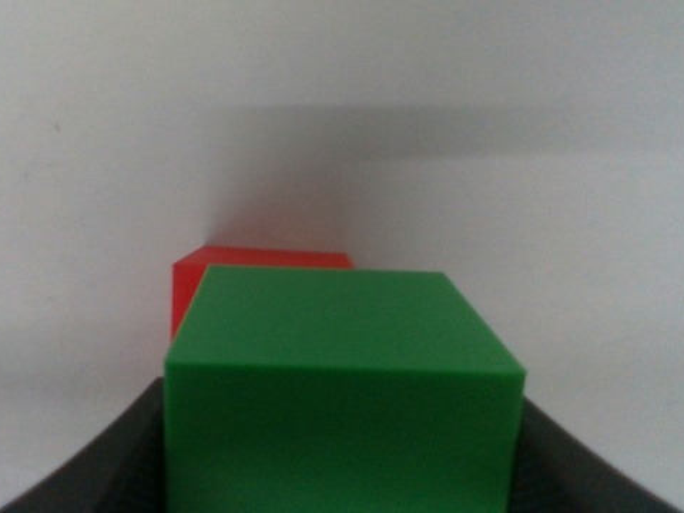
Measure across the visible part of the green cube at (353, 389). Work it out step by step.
True span ≈ 5.3 cm
Opposite edges: (166, 389), (522, 389)
Span in pixels = 522 - 166 = 356 px
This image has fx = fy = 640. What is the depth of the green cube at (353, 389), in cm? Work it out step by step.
Distance = focal length * true span / span in pixels = 640 * 5.3 / 356 = 9.5 cm
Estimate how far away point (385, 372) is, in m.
0.095
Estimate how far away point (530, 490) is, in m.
0.088
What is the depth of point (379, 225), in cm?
21.5
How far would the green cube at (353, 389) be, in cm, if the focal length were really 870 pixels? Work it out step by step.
Distance = focal length * true span / span in pixels = 870 * 5.3 / 356 = 13.0 cm
